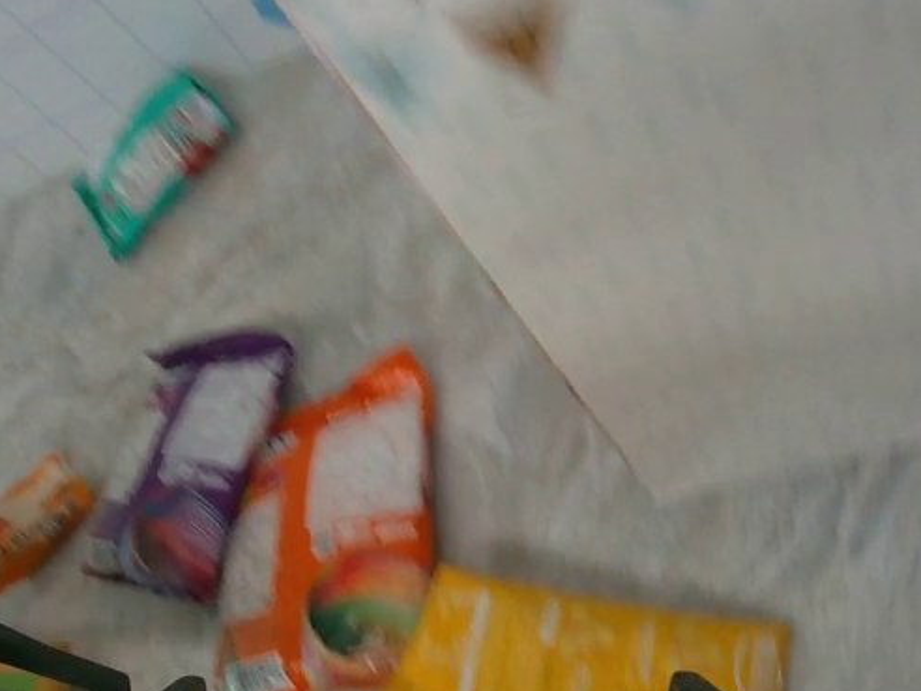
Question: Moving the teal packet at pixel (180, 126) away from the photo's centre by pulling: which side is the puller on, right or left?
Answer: left

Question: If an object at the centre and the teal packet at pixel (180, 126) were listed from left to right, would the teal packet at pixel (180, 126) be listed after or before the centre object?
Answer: before

